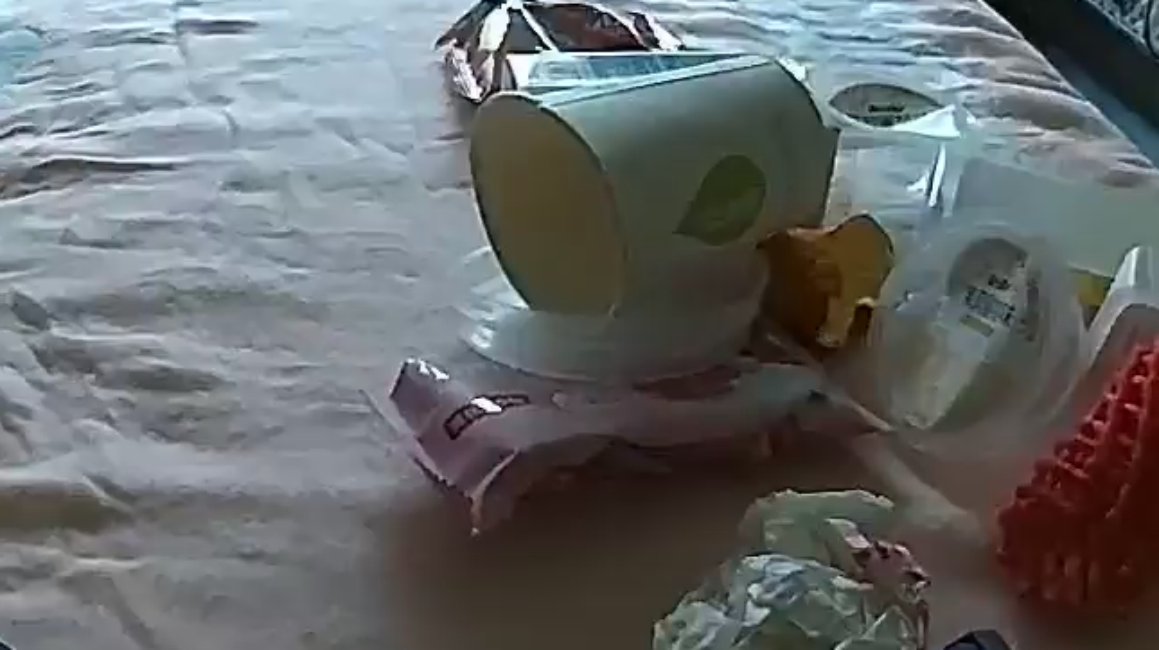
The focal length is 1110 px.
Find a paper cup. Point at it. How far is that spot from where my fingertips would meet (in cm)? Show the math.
Where the fingertips would meet: pixel (465, 620), depth ≈ 13.1 cm
Paper cup: pixel (626, 193), depth ≈ 26.3 cm
Forward = object depth − fingertip depth = 26.3 − 13.1 = 13.2 cm
Right of the fingertips ≈ 3.8 cm
Down from the fingertips ≈ -6.8 cm
Distance = √(forward² + right² + down²) = √(13.2² + 3.8² + (-6.8)²) = 15.3 cm
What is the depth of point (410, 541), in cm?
26.7
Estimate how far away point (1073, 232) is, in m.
0.328
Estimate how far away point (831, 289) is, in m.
0.312
